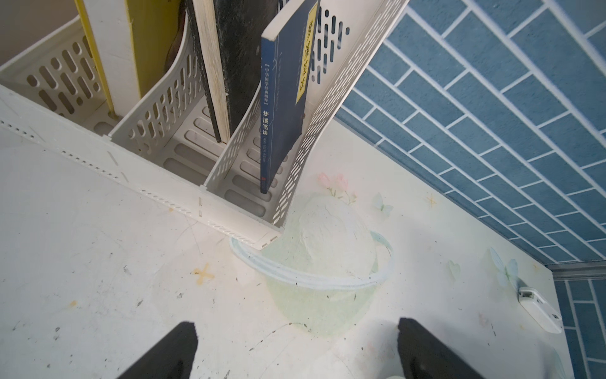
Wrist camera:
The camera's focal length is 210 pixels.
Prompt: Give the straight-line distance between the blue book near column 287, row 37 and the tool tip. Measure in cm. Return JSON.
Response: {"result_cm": 18.2}

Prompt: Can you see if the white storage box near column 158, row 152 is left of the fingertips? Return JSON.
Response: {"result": true}

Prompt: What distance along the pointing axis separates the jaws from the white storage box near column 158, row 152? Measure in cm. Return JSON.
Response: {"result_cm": 20.0}

